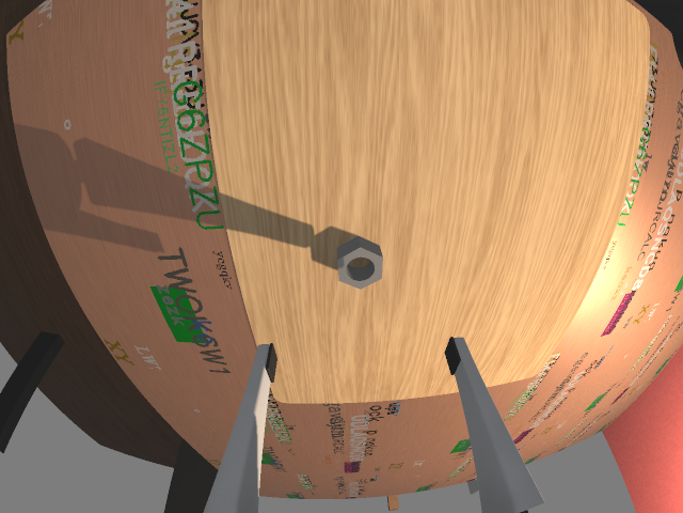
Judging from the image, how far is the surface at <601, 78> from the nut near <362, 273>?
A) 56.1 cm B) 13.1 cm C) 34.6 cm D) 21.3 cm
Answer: D) 21.3 cm
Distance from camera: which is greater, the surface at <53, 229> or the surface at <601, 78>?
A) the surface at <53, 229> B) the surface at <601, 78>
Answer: A) the surface at <53, 229>
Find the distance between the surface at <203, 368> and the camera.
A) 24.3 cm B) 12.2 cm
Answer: A) 24.3 cm
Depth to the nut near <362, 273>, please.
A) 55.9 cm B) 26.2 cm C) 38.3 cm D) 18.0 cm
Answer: D) 18.0 cm
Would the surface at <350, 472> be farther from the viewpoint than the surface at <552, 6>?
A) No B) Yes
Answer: B) Yes
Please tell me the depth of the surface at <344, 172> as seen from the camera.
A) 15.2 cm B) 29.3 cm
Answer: A) 15.2 cm
